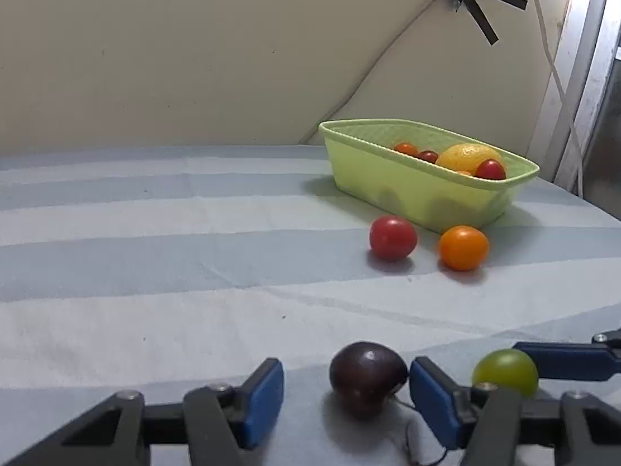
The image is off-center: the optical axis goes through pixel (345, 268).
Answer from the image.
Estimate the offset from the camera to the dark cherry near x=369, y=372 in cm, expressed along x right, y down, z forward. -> [0.6, 3.6, 14.8]
